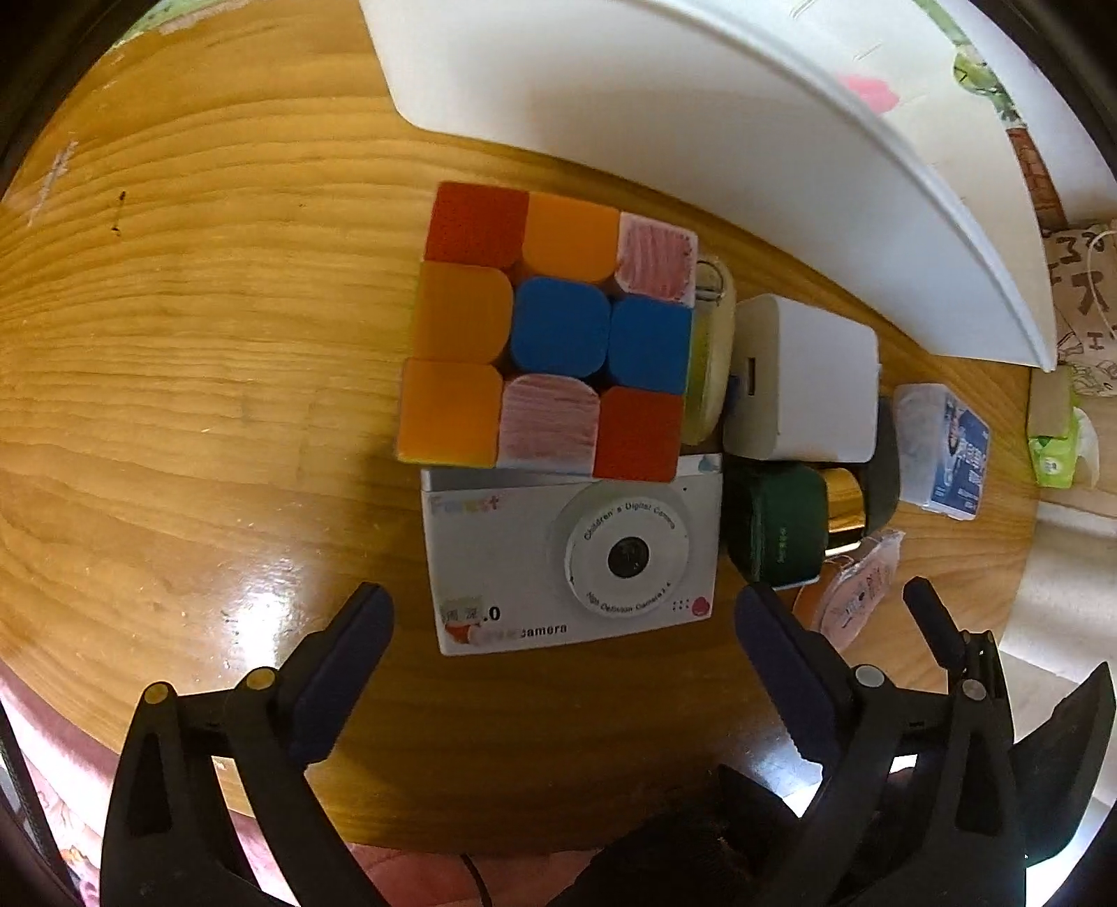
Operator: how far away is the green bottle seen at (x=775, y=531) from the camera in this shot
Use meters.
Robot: The z-distance from the camera to the green bottle seen at (x=775, y=531) is 0.114 m.
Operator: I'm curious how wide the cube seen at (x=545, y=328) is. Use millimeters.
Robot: The real-world width of the cube seen at (x=545, y=328) is close to 18 mm.
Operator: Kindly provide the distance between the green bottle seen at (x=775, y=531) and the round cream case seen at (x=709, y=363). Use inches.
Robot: The actual distance between the green bottle seen at (x=775, y=531) and the round cream case seen at (x=709, y=363) is close to 2.2 in.
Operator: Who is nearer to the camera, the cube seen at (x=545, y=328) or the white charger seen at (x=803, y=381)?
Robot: Measured from the camera, the closer of the cube seen at (x=545, y=328) and the white charger seen at (x=803, y=381) is the cube.
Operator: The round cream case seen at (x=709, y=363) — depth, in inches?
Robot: From where the picture was taken, the round cream case seen at (x=709, y=363) is about 3.7 in away.
